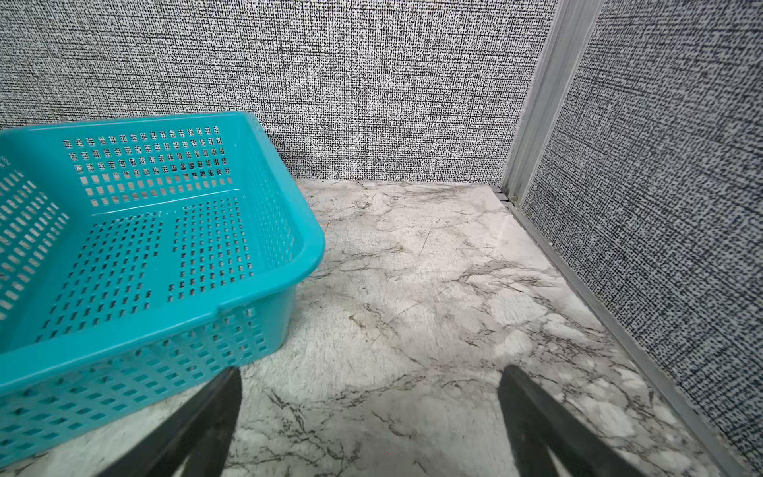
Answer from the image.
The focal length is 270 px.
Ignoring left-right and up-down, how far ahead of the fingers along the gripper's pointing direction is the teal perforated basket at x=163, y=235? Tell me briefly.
0.22 m forward.
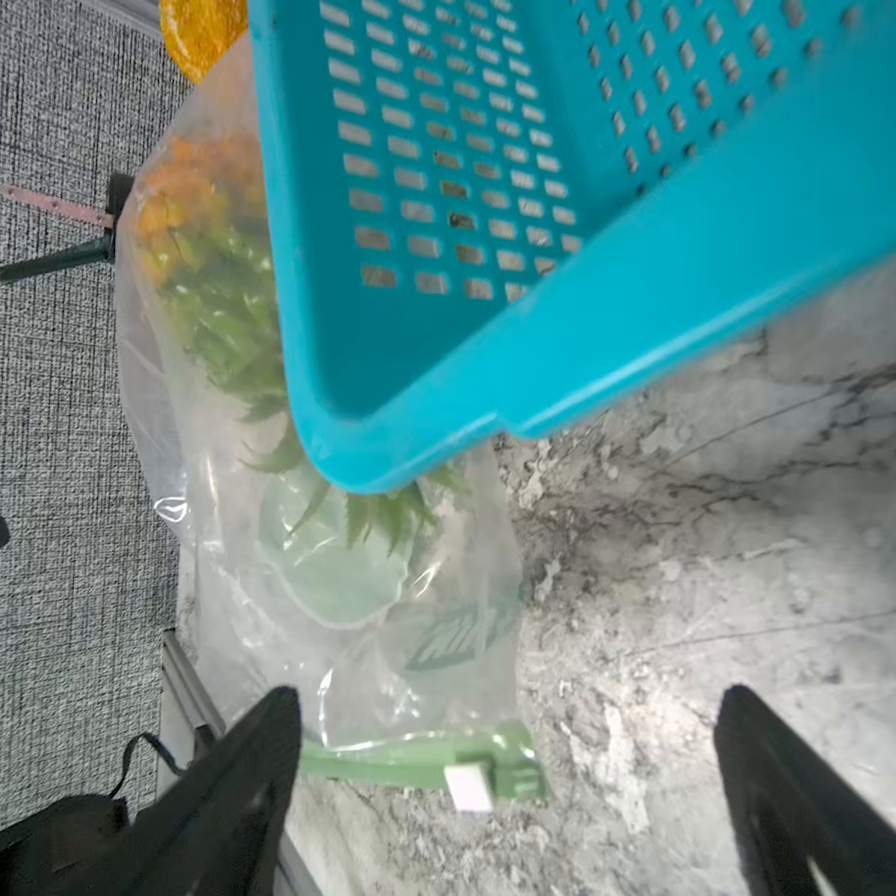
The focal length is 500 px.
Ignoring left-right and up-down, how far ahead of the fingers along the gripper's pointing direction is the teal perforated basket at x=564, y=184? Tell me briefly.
0.12 m forward.
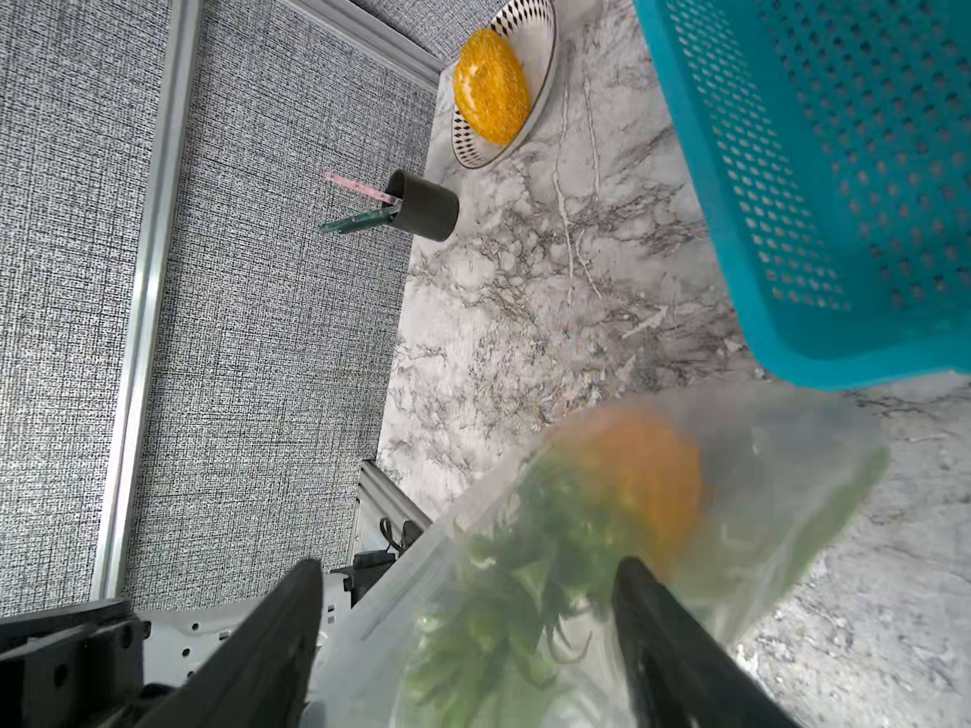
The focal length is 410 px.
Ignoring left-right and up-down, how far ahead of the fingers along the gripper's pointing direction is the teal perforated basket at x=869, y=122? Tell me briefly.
0.23 m forward.
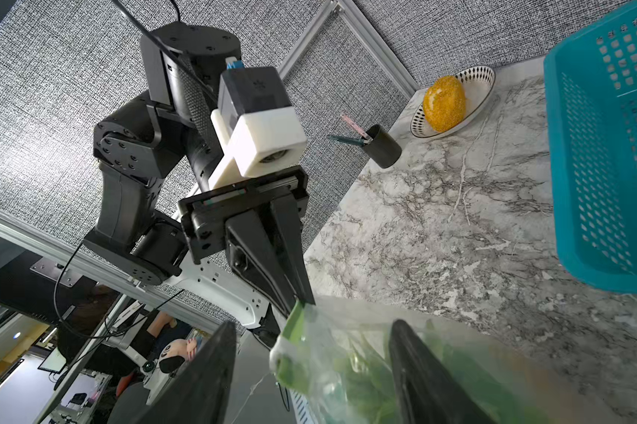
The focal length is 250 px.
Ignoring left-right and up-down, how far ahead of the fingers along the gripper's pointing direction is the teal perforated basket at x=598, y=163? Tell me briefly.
0.23 m forward.
